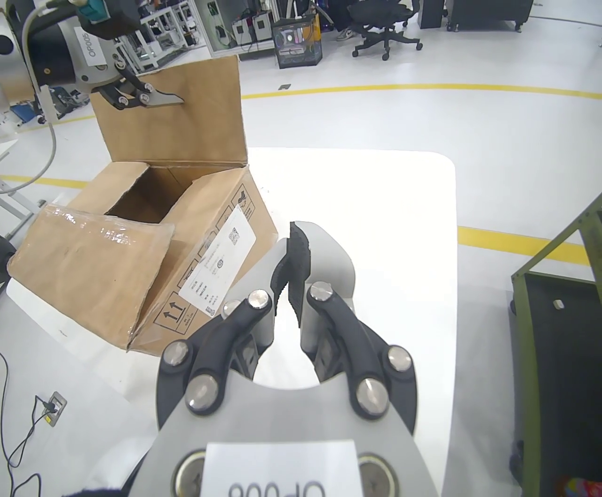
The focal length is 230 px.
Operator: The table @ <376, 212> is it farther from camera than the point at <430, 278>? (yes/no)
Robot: yes
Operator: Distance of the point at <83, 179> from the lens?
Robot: It's about 2075 mm away.
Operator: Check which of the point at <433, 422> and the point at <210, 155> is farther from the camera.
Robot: The point at <210, 155> is farther.
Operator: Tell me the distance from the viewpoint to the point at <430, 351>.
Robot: 267 mm.
